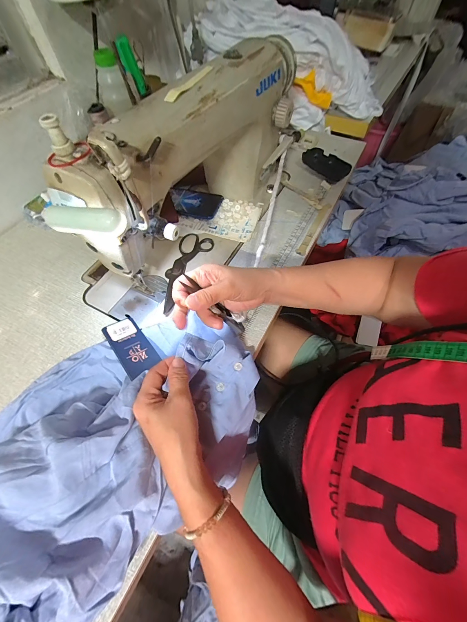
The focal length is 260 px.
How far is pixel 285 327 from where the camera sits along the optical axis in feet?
1.918

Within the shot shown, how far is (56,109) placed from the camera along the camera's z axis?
0.515m

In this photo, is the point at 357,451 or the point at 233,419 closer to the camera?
the point at 357,451

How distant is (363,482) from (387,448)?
0.039 meters

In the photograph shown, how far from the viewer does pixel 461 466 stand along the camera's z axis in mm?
189

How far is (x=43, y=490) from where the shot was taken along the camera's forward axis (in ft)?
0.813

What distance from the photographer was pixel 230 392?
329 mm

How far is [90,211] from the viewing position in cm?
23.3

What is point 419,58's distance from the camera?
3.974 feet

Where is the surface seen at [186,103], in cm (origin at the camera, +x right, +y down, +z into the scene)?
(-5.5, -24.5, 31.2)

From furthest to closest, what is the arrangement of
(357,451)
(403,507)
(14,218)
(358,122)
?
(358,122), (14,218), (357,451), (403,507)

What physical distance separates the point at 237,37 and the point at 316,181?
0.391 metres

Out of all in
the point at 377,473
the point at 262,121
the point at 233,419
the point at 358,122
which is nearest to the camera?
the point at 377,473

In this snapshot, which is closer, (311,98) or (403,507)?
(403,507)

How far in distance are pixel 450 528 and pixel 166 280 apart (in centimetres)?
42.2

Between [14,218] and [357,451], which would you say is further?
[14,218]

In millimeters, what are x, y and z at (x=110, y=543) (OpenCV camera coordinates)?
(-111, 210, 238)

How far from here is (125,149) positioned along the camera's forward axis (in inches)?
10.35

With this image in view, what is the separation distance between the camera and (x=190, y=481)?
0.801ft

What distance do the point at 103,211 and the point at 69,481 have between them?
25.1cm

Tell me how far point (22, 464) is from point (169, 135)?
0.382 m

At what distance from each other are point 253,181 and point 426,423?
477 mm

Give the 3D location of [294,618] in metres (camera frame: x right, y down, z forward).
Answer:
(0.051, 0.259, 0.221)
